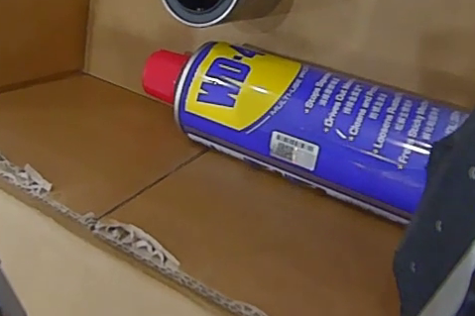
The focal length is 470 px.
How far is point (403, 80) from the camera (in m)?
0.278
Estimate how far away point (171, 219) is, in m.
0.224
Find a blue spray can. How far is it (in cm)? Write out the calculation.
Position in the image: (348, 138)
Edge pixels: (274, 171), (315, 67)
Apparent span = sqrt((315 - 274)**2 + (171 - 67)**2) = 112 px
True span ~ 6.2 cm
Distance = focal length * true span / apparent span = 470 * 6.2 / 112 = 26.0 cm
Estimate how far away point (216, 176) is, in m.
0.269
